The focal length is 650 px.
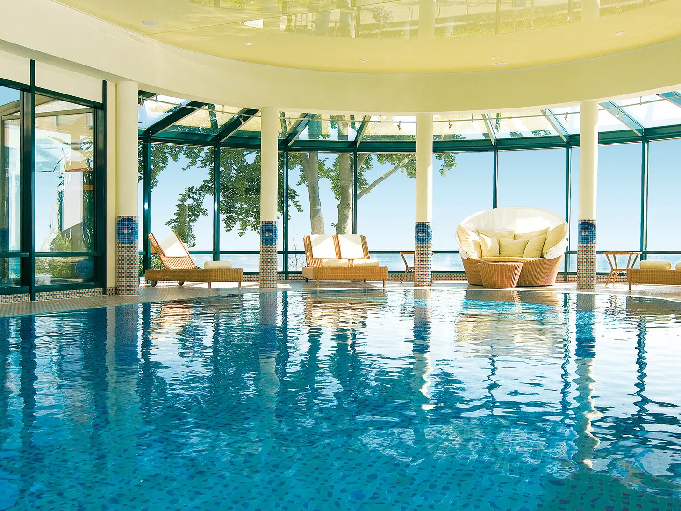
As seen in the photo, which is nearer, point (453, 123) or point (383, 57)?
point (383, 57)

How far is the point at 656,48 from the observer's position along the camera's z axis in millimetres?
10825

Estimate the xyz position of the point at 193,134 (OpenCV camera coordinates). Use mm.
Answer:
(-3242, -2665, 14194)

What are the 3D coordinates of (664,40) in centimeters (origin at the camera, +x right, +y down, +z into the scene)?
(532, -352, 1068)

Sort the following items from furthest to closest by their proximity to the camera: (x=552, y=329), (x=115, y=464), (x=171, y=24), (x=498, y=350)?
1. (x=171, y=24)
2. (x=552, y=329)
3. (x=498, y=350)
4. (x=115, y=464)

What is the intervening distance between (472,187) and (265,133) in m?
9.04

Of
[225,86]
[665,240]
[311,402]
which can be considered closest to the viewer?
[311,402]

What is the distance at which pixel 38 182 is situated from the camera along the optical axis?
8835 millimetres

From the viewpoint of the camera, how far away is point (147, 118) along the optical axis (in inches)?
527

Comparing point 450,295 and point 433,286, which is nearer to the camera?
point 450,295

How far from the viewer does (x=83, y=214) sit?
31.8 ft

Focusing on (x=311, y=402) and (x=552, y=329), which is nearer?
(x=311, y=402)

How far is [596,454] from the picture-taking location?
8.28ft

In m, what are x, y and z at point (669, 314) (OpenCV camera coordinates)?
(3.74, 0.67, 7.39)

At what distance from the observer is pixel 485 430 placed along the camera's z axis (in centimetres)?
285

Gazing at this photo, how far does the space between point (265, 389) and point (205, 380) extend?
1.42 feet

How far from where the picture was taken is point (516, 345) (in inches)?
203

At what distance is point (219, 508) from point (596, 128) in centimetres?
1136

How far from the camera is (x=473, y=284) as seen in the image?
42.3 feet

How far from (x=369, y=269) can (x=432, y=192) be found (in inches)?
82.9

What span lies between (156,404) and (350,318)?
3.83 metres

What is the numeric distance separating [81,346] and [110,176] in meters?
5.69

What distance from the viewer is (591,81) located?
11621mm
